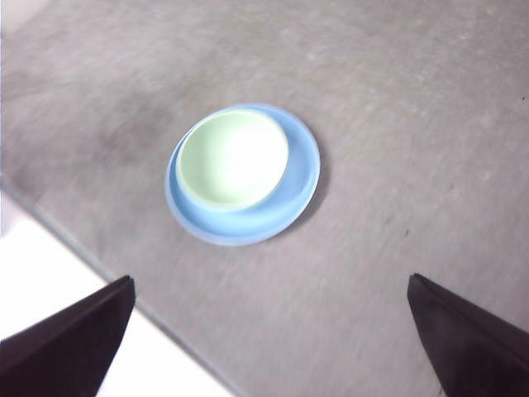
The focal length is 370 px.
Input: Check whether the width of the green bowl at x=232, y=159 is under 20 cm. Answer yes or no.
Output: yes
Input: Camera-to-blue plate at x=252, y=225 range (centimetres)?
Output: 46 cm
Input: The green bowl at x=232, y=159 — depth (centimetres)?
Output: 49 cm
